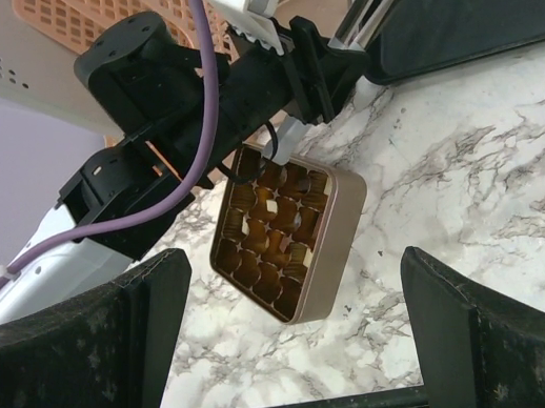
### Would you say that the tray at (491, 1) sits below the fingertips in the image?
No.

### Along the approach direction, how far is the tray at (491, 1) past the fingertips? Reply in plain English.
Approximately 31.6 cm.

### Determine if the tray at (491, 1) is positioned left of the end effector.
No

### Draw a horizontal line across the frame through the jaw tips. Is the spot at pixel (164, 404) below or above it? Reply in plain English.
In the frame, the spot at pixel (164, 404) is below the jaw tips.

